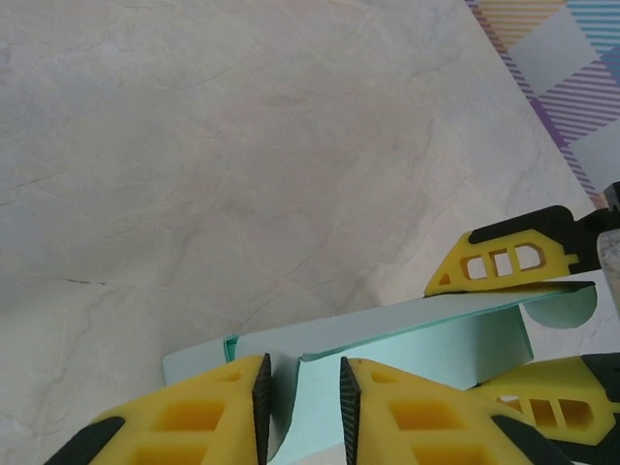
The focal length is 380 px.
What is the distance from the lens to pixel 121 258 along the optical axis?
0.205 meters

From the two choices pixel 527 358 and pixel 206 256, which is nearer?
pixel 527 358

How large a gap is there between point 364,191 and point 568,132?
1.504 feet

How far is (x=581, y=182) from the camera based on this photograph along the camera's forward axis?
588 millimetres

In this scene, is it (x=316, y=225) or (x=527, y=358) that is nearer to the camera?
(x=527, y=358)

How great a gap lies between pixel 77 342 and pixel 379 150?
0.268 metres

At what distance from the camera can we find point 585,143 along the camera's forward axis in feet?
1.861

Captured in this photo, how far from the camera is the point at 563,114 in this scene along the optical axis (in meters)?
0.574

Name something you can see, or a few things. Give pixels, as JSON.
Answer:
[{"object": "box", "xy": [407, 339]}]

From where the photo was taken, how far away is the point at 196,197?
0.238 meters

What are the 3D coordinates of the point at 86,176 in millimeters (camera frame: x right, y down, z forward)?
(-121, -32, 210)

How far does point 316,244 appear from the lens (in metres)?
0.271

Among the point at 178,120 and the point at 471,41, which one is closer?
the point at 178,120

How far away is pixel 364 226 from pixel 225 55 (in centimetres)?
16.9

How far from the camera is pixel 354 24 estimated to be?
1.271 feet

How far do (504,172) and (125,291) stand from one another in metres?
0.412

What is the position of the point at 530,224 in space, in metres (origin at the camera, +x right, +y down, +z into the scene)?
(0.086, -0.004, 0.143)

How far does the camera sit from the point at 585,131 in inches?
22.10
